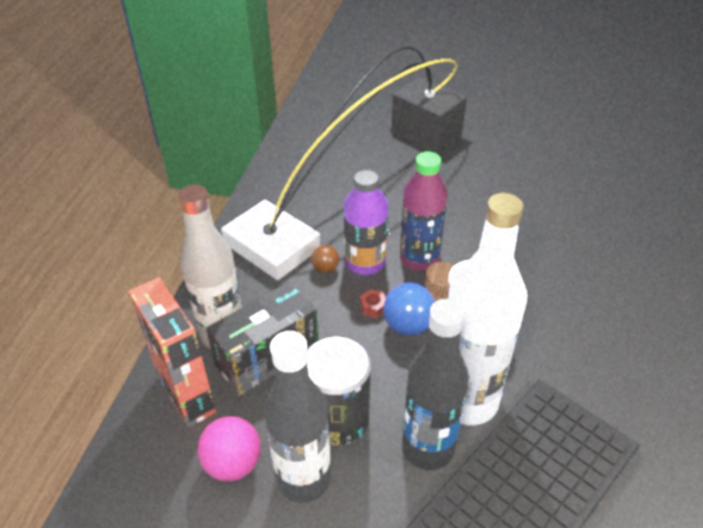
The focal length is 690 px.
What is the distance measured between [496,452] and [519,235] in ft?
1.242

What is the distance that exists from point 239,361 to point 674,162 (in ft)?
2.644

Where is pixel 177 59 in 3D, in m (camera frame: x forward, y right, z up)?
(2.003, -0.508, 0.595)

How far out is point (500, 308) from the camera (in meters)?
0.659

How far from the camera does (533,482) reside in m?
0.728

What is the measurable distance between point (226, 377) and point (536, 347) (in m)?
0.390

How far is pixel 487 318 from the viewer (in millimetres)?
663

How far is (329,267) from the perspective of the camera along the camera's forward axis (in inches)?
37.21

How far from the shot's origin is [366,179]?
0.879m

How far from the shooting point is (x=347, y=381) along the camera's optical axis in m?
0.706

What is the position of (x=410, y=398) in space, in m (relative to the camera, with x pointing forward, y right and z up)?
(0.686, 0.059, -0.134)

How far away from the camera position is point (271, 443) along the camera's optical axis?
2.193ft

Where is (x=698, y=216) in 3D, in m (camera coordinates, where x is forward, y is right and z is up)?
(1.048, 0.527, 0.071)

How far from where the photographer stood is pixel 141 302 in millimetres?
722

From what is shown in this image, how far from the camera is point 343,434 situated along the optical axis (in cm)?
75.7

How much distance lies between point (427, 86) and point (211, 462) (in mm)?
732
